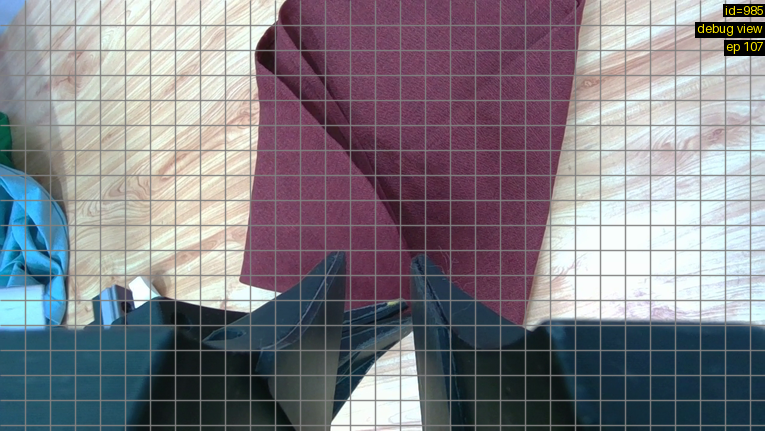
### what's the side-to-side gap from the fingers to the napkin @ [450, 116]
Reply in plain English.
Compared with the fingertips, the napkin @ [450, 116] sits off to the side by 2.0in to the right.

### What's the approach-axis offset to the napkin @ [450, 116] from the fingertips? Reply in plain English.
Only counting the approach direction, the napkin @ [450, 116] is forward of the fingertip plane by 5.6in.

